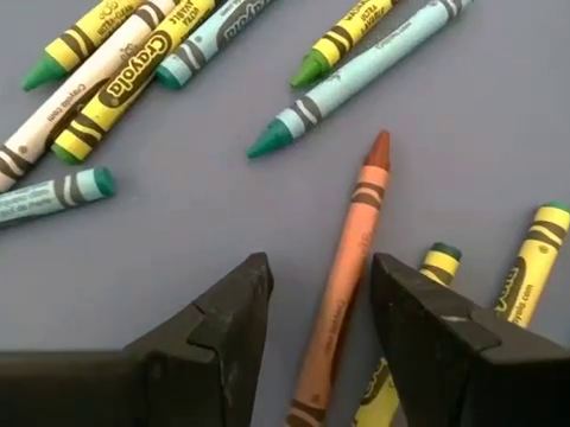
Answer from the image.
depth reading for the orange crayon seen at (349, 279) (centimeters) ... 10
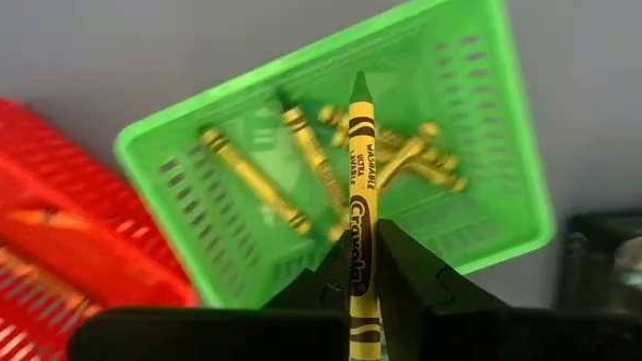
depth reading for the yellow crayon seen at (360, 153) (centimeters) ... 10
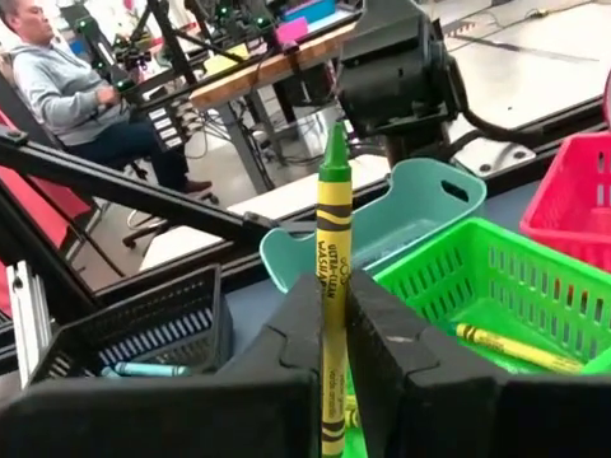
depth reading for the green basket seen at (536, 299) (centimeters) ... 23
